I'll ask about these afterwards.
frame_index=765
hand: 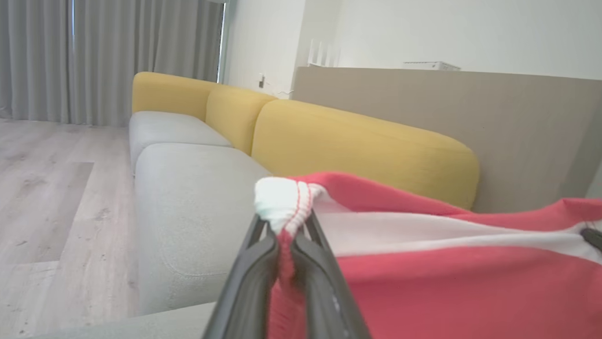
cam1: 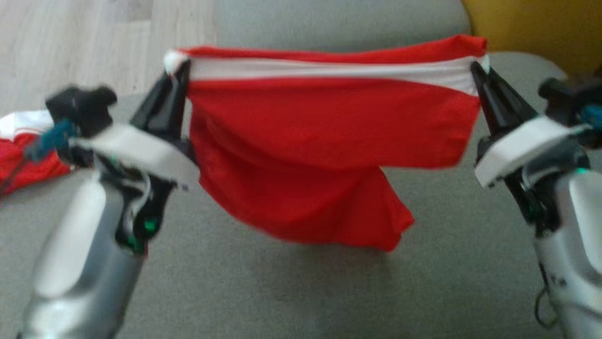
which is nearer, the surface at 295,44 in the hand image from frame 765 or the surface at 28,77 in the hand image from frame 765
The surface at 295,44 in the hand image from frame 765.
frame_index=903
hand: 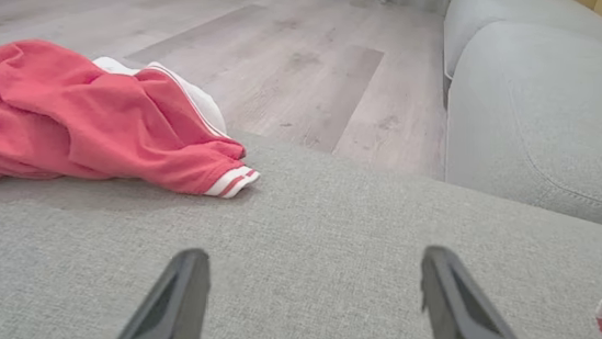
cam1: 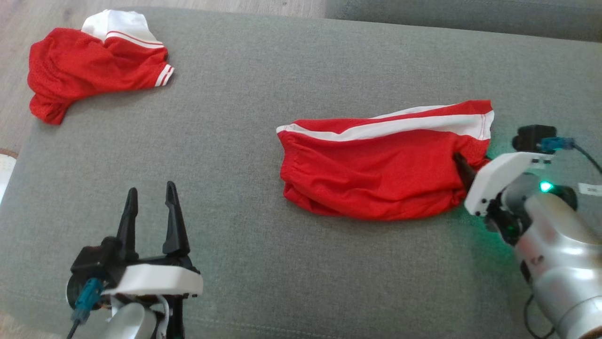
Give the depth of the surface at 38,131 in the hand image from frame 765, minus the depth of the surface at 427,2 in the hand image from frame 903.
-1.3 m.
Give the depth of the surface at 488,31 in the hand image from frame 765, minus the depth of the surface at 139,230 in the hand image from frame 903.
0.9 m.
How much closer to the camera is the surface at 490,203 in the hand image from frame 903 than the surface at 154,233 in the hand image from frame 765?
0.3 m.
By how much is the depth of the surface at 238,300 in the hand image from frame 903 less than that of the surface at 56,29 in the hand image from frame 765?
2.3 m.
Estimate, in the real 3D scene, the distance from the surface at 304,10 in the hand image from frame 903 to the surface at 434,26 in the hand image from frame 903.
0.8 m.
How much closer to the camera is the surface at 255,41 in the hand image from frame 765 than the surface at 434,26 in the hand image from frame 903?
0.6 m.
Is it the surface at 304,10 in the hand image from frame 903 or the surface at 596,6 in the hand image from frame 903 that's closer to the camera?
The surface at 596,6 in the hand image from frame 903.
